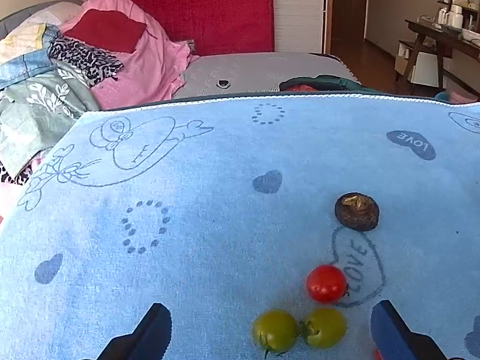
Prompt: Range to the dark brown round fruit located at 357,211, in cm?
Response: 25.8 cm.

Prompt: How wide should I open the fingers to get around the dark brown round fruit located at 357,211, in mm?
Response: About 42 mm, judging by the image.

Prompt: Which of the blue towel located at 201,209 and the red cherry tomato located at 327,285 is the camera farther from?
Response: The blue towel, I'd say.

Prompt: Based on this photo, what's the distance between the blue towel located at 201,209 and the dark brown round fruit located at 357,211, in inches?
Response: Estimated: 5.6 in.

